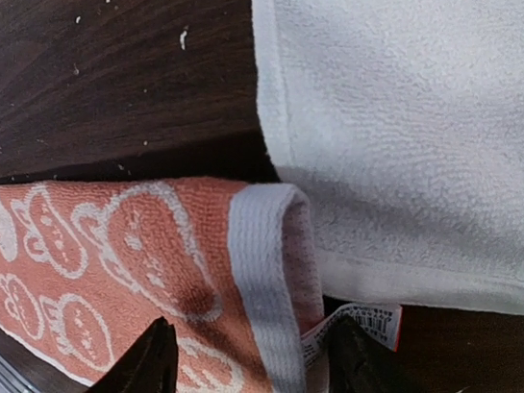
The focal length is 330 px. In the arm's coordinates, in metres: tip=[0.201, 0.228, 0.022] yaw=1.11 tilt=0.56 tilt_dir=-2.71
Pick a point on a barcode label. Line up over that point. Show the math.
Barcode label: at (379, 320)
Spot straight below the gripper: (253, 334)
Offset right in the picture ~ 0.037 m
Offset up in the picture ~ 0.008 m
Picture right, in the arm's axes = (cos(yaw), sin(yaw)) = (cos(1.11), sin(1.11)) = (0.445, 0.896)
Picture up, in the arm's axes = (-sin(yaw), cos(yaw)) = (-0.896, 0.445)
Move = offset right * picture right + offset up * picture up = 0.037 * (0.445, 0.896) + 0.008 * (-0.896, 0.445) = (0.009, 0.037) m
Target = tip + move = (0.201, 0.228) + (0.009, 0.037) = (0.210, 0.265) m
Length of the move = sqrt(0.009**2 + 0.037**2) = 0.038 m
Already lined up (within 0.02 m)? 0.038 >= 0.02, so no
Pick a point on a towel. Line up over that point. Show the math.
Towel: at (402, 41)
Spot straight below the gripper: (253, 334)
Offset right in the picture ~ 0.041 m
Offset up in the picture ~ 0.085 m
Picture right, in the arm's axes = (cos(yaw), sin(yaw)) = (cos(1.11), sin(1.11)) = (0.445, 0.896)
Picture up, in the arm's axes = (-sin(yaw), cos(yaw)) = (-0.896, 0.445)
Move = offset right * picture right + offset up * picture up = 0.041 * (0.445, 0.896) + 0.085 * (-0.896, 0.445) = (-0.058, 0.075) m
Target = tip + move = (0.201, 0.228) + (-0.058, 0.075) = (0.143, 0.303) m
Length of the move = sqrt((-0.058)**2 + 0.075**2) = 0.095 m
Already lined up (within 0.02 m)? 0.095 >= 0.02, so no
